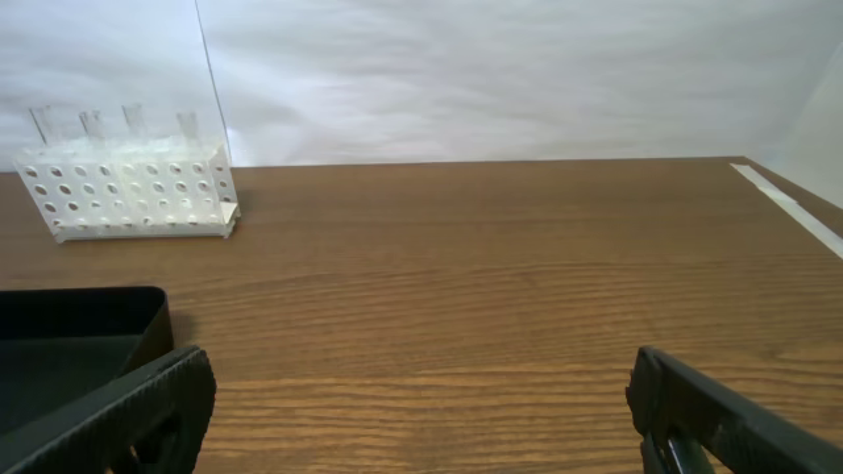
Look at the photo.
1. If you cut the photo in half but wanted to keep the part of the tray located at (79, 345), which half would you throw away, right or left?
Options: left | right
right
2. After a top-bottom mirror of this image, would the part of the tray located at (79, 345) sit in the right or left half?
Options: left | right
left
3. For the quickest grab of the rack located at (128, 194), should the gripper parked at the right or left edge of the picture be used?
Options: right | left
left
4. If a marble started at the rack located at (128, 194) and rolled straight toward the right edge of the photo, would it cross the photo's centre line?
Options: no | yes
yes
